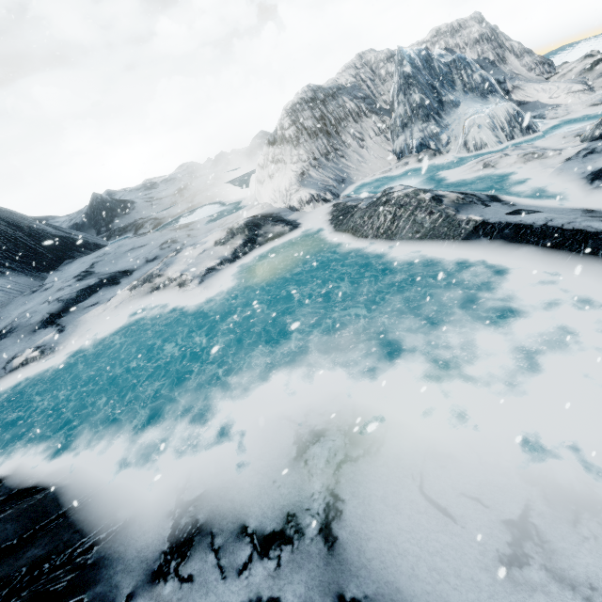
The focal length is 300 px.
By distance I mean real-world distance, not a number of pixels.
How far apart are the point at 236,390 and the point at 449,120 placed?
17924mm

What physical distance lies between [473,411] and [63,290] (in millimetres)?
17815

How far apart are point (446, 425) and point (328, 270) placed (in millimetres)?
5942

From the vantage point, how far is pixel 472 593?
273 cm

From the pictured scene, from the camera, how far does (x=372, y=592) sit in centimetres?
289

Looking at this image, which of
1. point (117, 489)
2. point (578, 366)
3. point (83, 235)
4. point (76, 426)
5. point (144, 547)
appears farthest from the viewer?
point (83, 235)

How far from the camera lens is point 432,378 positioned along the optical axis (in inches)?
196

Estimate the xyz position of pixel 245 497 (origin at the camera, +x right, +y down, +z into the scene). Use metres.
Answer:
(-0.75, 2.68, 4.12)

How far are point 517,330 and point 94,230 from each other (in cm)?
3999

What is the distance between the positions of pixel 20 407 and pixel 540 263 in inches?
541

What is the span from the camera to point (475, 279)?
666 cm

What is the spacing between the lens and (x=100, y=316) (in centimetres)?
1187

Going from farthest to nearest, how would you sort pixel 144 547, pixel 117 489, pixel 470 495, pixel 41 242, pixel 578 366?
pixel 41 242 → pixel 117 489 → pixel 578 366 → pixel 144 547 → pixel 470 495

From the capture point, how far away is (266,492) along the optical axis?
4059 mm

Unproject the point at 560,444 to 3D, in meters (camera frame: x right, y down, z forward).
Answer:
(3.11, 1.72, 3.61)

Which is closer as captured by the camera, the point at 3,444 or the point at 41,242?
the point at 3,444

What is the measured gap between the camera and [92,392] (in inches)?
318

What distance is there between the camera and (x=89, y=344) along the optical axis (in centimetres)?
1030

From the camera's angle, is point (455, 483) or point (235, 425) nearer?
point (455, 483)

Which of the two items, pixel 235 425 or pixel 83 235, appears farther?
pixel 83 235

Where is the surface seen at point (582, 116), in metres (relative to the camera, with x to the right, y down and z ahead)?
(12.36, -8.11, 13.21)

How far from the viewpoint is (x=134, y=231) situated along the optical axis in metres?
27.4

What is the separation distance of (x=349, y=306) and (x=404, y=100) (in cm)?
1605
